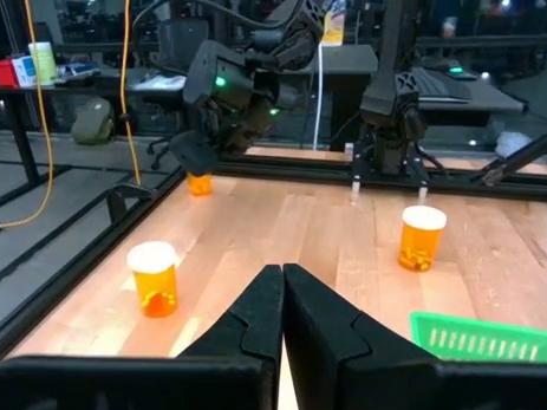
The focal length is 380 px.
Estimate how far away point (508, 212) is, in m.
0.575
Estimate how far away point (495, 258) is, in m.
0.472
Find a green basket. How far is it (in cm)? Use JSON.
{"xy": [461, 338], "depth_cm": 29.7}
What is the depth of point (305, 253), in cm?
49.1
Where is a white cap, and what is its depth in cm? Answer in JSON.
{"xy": [150, 258], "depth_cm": 37.7}
